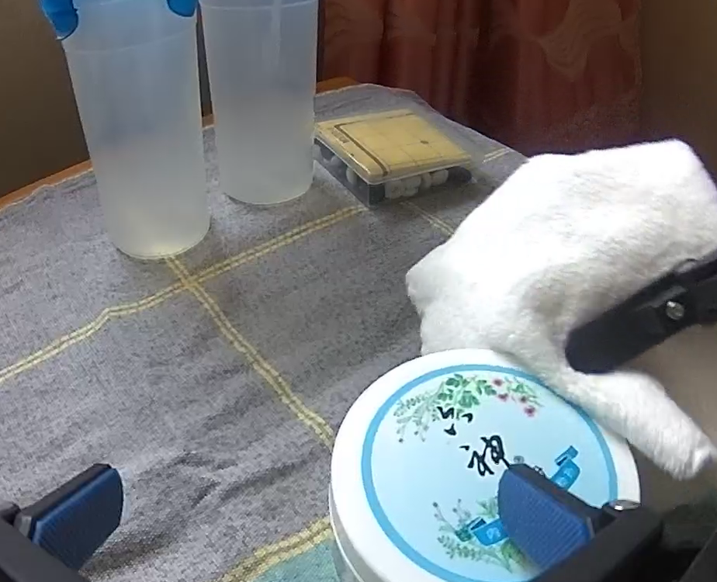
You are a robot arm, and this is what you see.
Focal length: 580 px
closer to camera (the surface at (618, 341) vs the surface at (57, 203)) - The surface at (618, 341)
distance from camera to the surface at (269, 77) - 31 cm
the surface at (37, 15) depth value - 49 cm
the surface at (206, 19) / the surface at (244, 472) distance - 24 cm
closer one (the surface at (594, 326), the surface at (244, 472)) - The surface at (594, 326)
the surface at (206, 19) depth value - 29 cm
